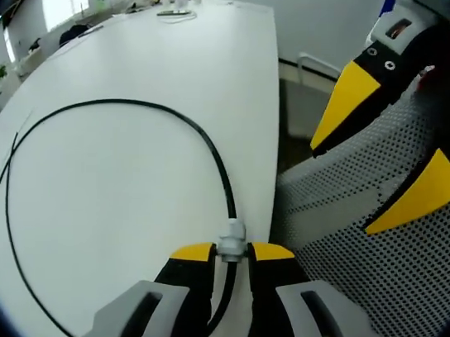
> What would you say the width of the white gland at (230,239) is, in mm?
I'd say 19 mm.
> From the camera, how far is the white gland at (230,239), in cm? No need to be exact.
11 cm from the camera.
